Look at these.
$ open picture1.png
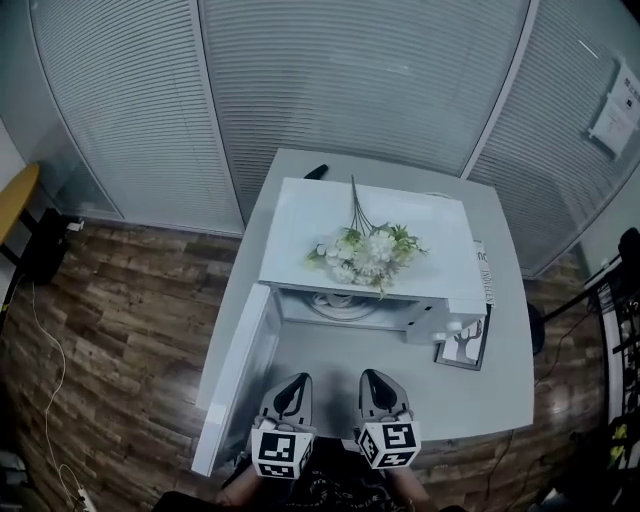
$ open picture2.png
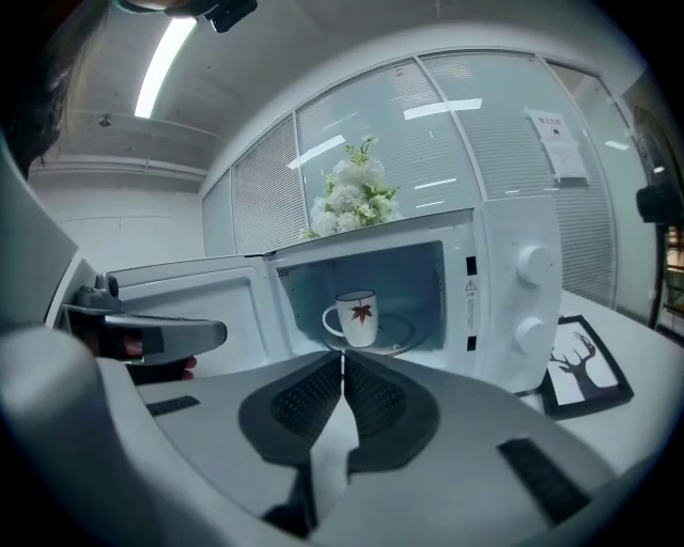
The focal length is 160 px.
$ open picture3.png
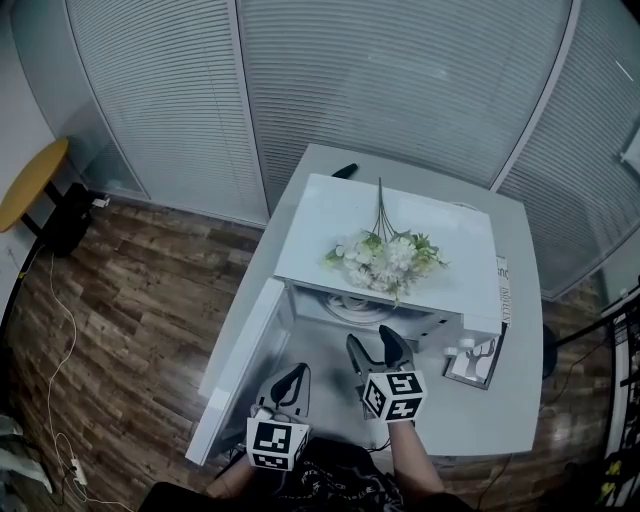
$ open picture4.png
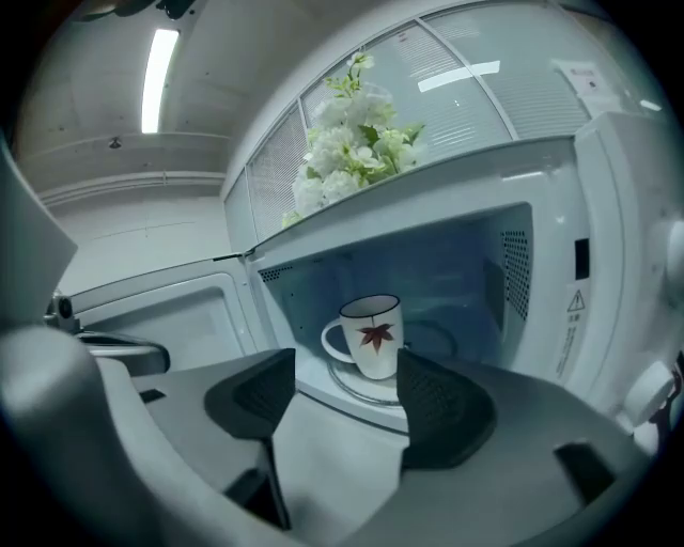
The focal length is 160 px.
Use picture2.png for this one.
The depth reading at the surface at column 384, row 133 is 78.3 cm.
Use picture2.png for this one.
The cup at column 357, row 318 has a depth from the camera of 26.7 cm.
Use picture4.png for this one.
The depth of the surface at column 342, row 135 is 11.3 cm.
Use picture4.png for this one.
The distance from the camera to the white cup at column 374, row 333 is 16.2 cm.
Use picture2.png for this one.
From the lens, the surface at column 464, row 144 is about 60.2 cm away.
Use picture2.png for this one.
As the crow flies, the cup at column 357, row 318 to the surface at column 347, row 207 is 18.0 cm.
